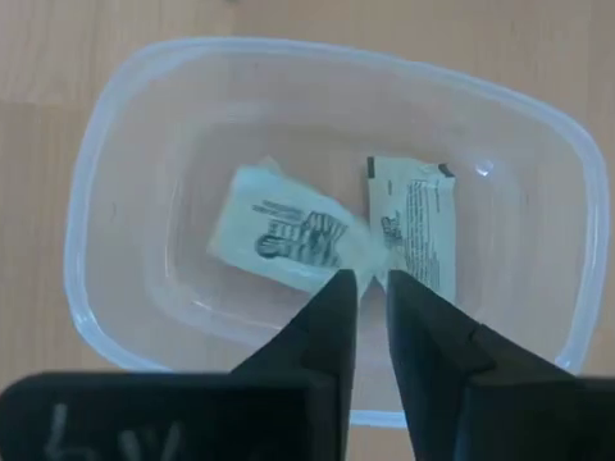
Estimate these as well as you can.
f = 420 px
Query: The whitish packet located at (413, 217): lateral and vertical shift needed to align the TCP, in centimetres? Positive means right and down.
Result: [1.9, -0.9]
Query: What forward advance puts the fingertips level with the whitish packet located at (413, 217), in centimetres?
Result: 4.2
